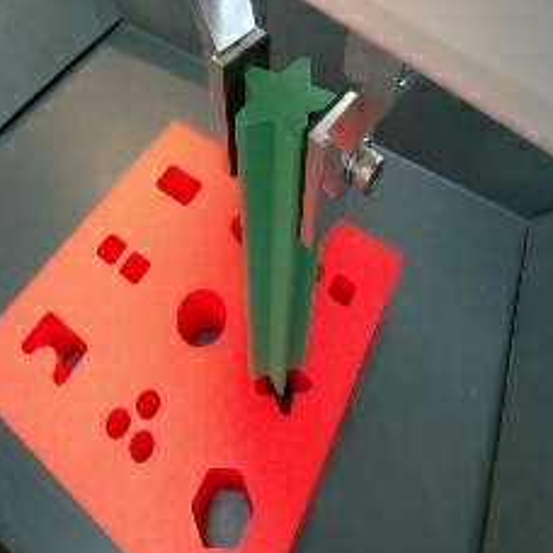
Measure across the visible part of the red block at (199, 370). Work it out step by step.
Physical span ≈ 22.3 cm
Edges: (39, 274), (326, 447)
Apparent span = sqrt((326 - 39)^2 + (447 - 274)^2) = 335 px
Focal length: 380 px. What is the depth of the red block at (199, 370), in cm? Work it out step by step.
Depth = focal length * physical span / apparent span = 380 * 22.3 / 335 = 25.3 cm
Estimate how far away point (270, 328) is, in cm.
19.1
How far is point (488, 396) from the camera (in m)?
0.297
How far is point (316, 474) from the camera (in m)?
0.223
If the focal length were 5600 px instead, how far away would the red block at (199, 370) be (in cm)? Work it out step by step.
Depth = focal length * physical span / apparent span = 5600 * 22.3 / 335 = 372.8 cm
